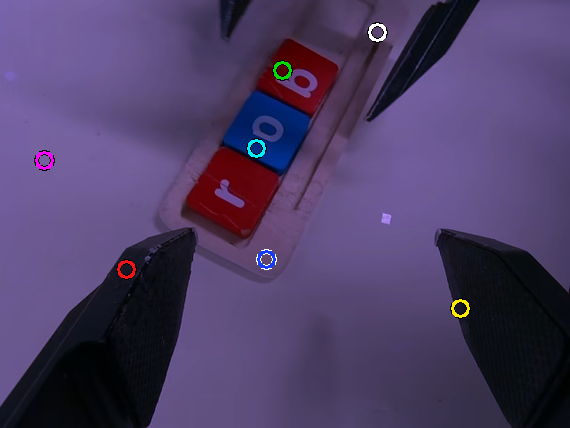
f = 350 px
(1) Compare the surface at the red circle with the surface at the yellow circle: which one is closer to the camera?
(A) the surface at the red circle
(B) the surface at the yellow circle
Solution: (A) the surface at the red circle
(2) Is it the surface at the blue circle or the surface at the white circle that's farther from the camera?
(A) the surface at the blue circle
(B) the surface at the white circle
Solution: (B) the surface at the white circle
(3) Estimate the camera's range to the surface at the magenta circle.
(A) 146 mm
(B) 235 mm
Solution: (A) 146 mm
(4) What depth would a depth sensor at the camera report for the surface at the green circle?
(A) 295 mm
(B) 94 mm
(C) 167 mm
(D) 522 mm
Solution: (C) 167 mm
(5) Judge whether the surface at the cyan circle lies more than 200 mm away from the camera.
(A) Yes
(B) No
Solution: (B) No
